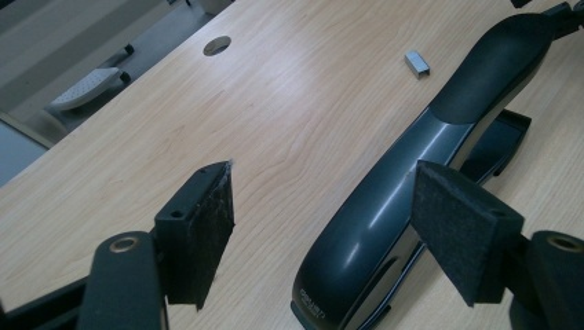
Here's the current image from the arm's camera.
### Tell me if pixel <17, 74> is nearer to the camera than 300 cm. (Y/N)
Y

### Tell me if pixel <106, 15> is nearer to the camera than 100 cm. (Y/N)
N

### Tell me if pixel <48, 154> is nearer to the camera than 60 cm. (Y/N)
Y

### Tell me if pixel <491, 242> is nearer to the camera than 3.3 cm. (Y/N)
N

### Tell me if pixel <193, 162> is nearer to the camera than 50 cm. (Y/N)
Y

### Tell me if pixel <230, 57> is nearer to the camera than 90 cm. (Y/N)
Y

